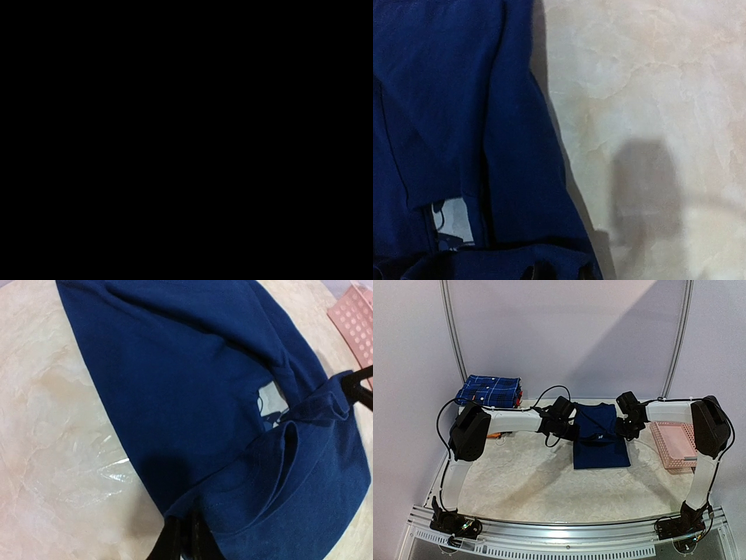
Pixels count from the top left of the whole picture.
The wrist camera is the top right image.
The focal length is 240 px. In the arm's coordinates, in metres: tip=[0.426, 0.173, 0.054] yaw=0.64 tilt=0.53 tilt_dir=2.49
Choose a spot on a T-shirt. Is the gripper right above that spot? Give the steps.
T-shirt: pixel (434, 112)
Where the gripper would land: (568, 245)
Gap right in the image ≈ -0.073 m
Gap up in the image ≈ 0.081 m
Image right, in the arm's axes = (cos(yaw), sin(yaw)) = (cos(0.64), sin(0.64)) = (0.802, 0.597)
Image up, in the arm's axes = (-sin(yaw), cos(yaw)) = (-0.597, 0.802)
Move = gap right × image right + gap up × image up = -0.073 × (0.802, 0.597) + 0.081 × (-0.597, 0.802) = (-0.107, 0.021) m
New position = tip + move = (0.426, 0.173) + (-0.107, 0.021) = (0.319, 0.194) m
Length of the move = √((-0.107)² + 0.021²) = 0.109 m
Lined up (within 0.02 m)? 0.109 ≥ 0.02, so no
